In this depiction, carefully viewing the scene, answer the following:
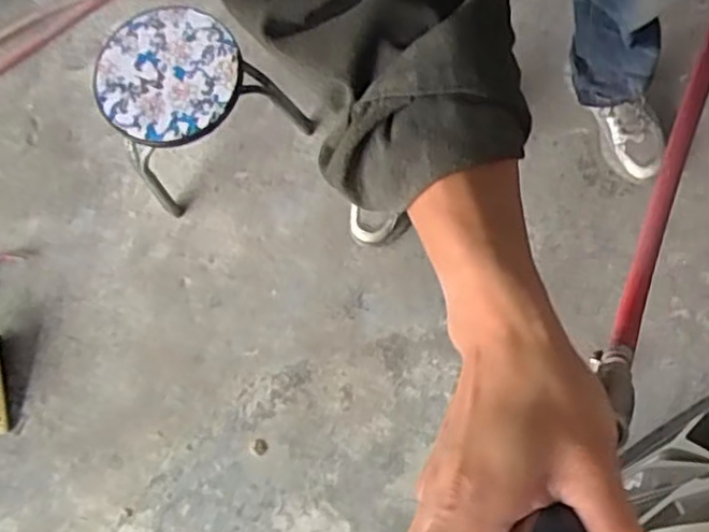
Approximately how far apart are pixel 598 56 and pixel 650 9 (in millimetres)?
168

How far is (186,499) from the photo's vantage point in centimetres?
124.1

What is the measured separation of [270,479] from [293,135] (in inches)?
23.80

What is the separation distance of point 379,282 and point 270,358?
22.7cm

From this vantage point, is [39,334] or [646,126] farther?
[39,334]

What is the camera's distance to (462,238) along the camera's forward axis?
0.32m

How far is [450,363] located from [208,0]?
852mm

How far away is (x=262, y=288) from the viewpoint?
130.9 cm

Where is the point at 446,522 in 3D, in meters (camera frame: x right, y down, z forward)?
(0.034, 0.096, 0.264)

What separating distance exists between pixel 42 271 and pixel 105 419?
0.935 feet

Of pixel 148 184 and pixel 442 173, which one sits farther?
pixel 148 184

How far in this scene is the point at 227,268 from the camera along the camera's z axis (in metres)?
1.33

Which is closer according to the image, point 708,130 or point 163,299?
point 708,130

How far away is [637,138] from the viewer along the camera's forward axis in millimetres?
1182

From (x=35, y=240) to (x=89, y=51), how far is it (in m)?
0.36

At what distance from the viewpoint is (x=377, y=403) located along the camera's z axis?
1.22 m

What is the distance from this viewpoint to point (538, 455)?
26.6 cm

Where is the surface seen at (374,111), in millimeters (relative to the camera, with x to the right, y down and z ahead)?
(11, -73, 355)

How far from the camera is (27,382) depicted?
132.4 cm

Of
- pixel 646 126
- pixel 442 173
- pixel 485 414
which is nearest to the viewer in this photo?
pixel 485 414

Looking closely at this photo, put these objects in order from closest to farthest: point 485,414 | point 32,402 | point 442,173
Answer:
point 485,414 < point 442,173 < point 32,402

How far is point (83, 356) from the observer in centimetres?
133.2

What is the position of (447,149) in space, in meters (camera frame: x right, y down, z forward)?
(0.045, -0.054, 0.342)
